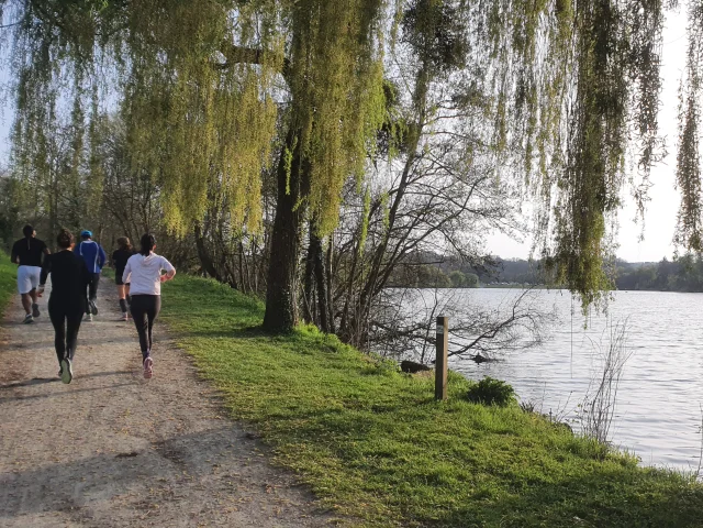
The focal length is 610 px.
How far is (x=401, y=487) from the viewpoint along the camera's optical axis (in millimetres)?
5133

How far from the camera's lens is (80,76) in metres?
6.84

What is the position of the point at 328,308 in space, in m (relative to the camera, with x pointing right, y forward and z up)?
(-0.66, 17.89, -1.31)

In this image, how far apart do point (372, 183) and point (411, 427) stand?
4.76 metres

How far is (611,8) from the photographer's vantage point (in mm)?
4738

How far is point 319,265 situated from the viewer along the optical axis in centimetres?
1611

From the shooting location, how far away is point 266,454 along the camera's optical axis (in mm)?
5867

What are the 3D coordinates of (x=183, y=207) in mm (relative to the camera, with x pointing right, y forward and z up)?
(-2749, 9992, 928)

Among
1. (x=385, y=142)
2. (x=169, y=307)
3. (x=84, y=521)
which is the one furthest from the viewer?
(x=169, y=307)

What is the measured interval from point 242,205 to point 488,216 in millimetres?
9130

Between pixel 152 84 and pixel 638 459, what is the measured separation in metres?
7.15

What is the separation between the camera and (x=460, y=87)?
584 cm

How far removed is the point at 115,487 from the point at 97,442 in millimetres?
1247

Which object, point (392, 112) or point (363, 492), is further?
point (392, 112)

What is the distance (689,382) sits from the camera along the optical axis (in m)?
16.6

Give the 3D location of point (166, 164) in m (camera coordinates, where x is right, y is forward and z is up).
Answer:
(-2.85, 9.37, 1.53)

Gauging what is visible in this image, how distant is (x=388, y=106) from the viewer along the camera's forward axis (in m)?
10.6

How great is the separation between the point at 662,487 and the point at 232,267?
27578mm

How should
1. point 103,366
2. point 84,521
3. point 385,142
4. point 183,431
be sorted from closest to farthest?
point 84,521 → point 183,431 → point 103,366 → point 385,142

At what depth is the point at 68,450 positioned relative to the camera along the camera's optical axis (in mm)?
5719

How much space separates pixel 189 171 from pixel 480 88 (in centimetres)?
554

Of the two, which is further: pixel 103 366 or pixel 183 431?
pixel 103 366

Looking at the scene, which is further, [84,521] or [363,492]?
[363,492]
